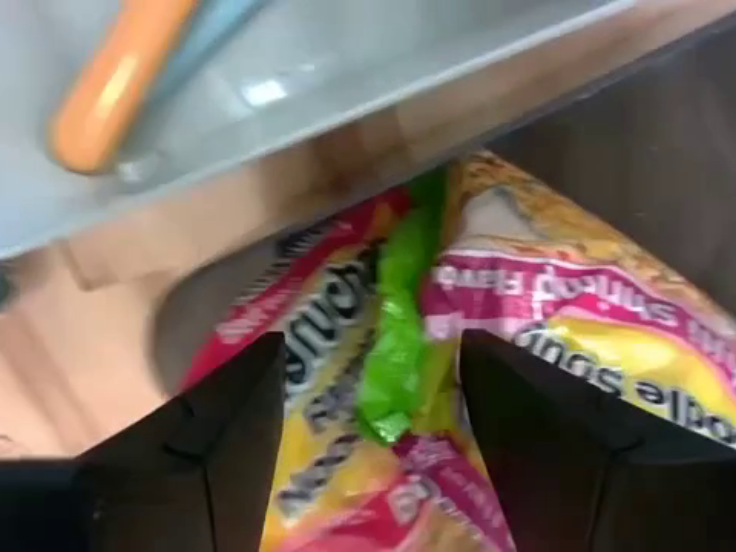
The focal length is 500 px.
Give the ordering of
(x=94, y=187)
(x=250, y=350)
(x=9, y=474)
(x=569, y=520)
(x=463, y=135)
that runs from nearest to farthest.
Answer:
(x=9, y=474) < (x=569, y=520) < (x=250, y=350) < (x=94, y=187) < (x=463, y=135)

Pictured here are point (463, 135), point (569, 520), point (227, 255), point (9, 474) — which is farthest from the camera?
point (227, 255)

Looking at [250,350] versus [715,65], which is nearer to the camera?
[250,350]

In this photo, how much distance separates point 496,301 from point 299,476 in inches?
2.37

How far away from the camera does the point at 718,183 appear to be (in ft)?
0.560

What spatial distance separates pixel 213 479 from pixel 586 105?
157mm

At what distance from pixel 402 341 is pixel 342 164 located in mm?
81

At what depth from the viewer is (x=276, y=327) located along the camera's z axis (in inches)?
4.58

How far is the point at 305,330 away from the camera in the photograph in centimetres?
11.8

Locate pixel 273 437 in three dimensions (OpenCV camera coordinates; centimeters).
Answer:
(-1.7, 2.9, 9.0)

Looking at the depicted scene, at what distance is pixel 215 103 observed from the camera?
6.58 inches

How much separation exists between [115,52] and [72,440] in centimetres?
18.8

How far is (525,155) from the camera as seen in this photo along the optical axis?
0.557ft

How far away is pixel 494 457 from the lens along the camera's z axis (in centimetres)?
9.2

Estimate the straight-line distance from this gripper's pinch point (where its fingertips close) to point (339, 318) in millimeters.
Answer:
19

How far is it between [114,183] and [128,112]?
0.023 meters

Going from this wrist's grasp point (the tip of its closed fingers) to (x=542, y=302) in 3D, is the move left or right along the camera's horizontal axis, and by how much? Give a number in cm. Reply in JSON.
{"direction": "right", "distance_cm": 3.8}

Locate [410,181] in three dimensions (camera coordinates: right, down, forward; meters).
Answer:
(0.013, -0.030, 0.160)

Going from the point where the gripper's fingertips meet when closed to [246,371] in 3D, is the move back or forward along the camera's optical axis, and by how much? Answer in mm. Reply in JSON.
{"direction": "back", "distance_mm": 28}

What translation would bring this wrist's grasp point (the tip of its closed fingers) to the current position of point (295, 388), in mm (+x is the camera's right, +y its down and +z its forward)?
(-20, 8, 4)

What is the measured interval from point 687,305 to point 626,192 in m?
0.052

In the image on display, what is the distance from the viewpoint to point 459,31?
15.7 centimetres

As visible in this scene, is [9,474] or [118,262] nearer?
[9,474]

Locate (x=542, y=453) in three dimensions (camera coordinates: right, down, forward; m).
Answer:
(0.026, 0.026, 0.075)

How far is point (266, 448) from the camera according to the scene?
0.279 ft

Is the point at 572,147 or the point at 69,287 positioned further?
the point at 69,287

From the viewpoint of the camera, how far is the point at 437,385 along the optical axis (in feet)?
0.382
